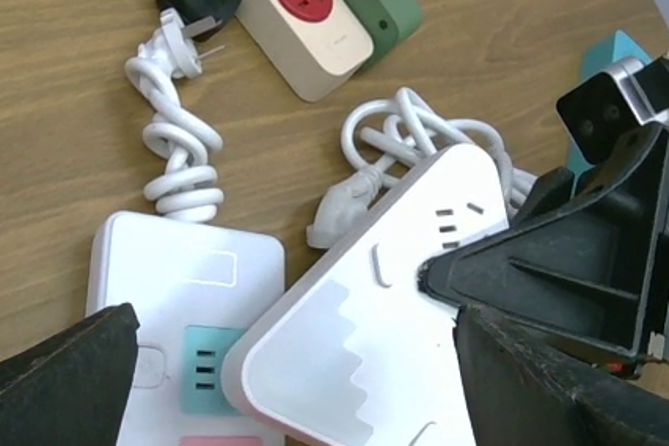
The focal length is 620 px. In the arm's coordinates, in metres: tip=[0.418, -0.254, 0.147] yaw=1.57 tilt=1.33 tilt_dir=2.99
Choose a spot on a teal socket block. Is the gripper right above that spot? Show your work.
Teal socket block: at (206, 343)
Spot straight below the gripper: (172, 383)
Offset right in the picture ≈ 0.012 m
Offset up in the picture ≈ 0.016 m
Picture right, in the arm's axes = (cos(yaw), sin(yaw)) = (cos(1.57), sin(1.57)) = (0.001, 1.000)
Picture up, in the arm's axes = (-sin(yaw), cos(yaw)) = (-1.000, 0.001)
Move = offset right × picture right + offset up × picture up = 0.012 × (0.001, 1.000) + 0.016 × (-1.000, 0.001) = (-0.016, 0.012) m
New position = tip + move = (0.418, -0.254) + (-0.016, 0.012) = (0.402, -0.242) m
Distance to move = √((-0.016)² + 0.012²) = 0.02000 m
Lined up (within 0.02 m)? 0.02000 ≥ 0.02, so no
